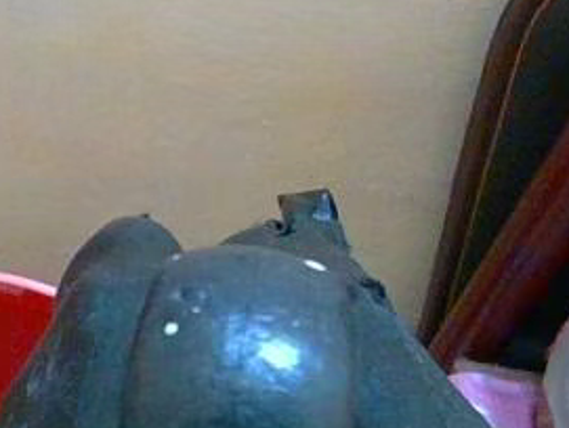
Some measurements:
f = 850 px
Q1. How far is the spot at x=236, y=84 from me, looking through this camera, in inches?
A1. approx. 25.9in

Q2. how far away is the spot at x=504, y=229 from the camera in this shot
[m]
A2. approx. 0.612m

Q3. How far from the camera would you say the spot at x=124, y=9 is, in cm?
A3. approx. 61.5cm

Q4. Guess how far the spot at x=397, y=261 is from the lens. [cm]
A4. approx. 77.3cm

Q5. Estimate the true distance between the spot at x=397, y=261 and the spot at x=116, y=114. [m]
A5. approx. 0.279m

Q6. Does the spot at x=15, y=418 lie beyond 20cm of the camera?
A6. no

